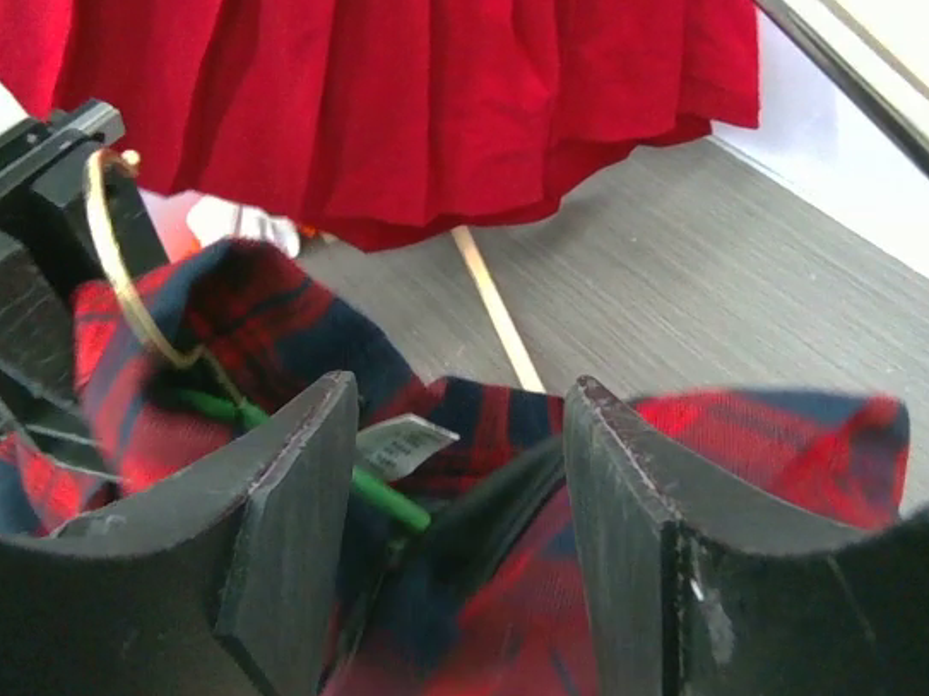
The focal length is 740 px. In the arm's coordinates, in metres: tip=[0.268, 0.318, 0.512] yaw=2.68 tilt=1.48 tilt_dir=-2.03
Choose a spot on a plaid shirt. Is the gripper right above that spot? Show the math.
Plaid shirt: pixel (245, 313)
Going straight down, the gripper lands at: (546, 693)
Error right in the image ≈ -0.049 m
Error up in the image ≈ 0.025 m
Image right, in the arm's axes = (cos(yaw), sin(yaw)) = (cos(2.68), sin(2.68)) = (-0.895, 0.445)
Image up, in the arm's axes = (-sin(yaw), cos(yaw)) = (-0.445, -0.895)
Move = error right × image right + error up × image up = -0.049 × (-0.895, 0.445) + 0.025 × (-0.445, -0.895) = (0.033, -0.044) m
Target = tip + move = (0.268, 0.318) + (0.033, -0.044) = (0.301, 0.274) m
Distance to move = √(0.033² + (-0.044)²) = 0.055 m
Lined up (within 0.02 m)? 0.055 ≥ 0.02, so no
